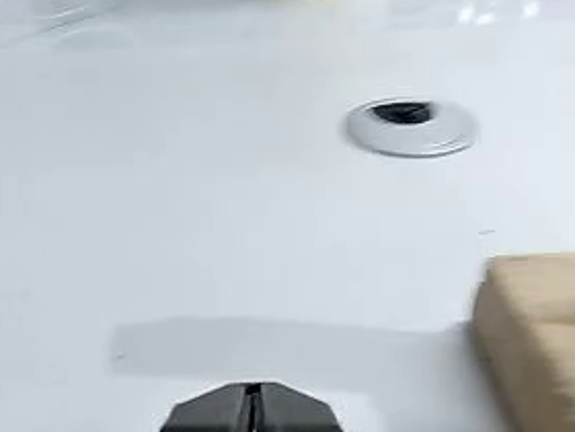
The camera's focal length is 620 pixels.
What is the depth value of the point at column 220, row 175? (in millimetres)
~257 millimetres
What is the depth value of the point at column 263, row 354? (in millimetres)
~167 millimetres
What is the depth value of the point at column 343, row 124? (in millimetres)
~296 millimetres
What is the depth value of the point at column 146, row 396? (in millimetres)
~152 millimetres
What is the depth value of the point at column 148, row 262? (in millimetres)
~205 millimetres
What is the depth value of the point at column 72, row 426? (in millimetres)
~144 millimetres
